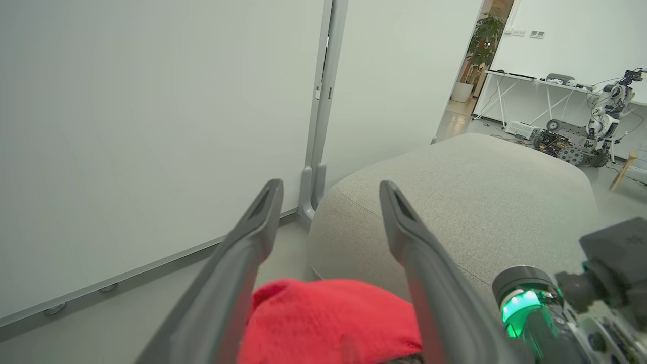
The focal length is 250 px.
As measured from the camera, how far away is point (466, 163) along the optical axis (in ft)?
2.320

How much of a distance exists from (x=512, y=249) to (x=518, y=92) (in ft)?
12.725

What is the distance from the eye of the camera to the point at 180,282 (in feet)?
2.050

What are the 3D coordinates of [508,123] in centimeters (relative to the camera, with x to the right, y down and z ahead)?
(248.4, -68.7, 325.7)

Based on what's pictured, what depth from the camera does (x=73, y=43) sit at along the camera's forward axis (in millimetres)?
345

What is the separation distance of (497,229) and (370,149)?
2.194 feet

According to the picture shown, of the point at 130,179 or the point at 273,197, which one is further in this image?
the point at 130,179

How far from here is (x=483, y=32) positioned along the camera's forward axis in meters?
3.719

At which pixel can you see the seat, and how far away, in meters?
(480, 202), 0.508 meters

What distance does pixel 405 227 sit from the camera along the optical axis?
8.0cm

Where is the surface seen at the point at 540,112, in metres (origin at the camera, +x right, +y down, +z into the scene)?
(2.788, -0.786, 3.071)

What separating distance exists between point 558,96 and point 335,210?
3.823 meters

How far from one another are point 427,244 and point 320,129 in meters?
0.752

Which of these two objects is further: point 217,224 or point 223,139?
point 217,224

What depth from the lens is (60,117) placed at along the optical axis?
371 millimetres

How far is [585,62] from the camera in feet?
8.652

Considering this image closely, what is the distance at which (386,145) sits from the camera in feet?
3.757
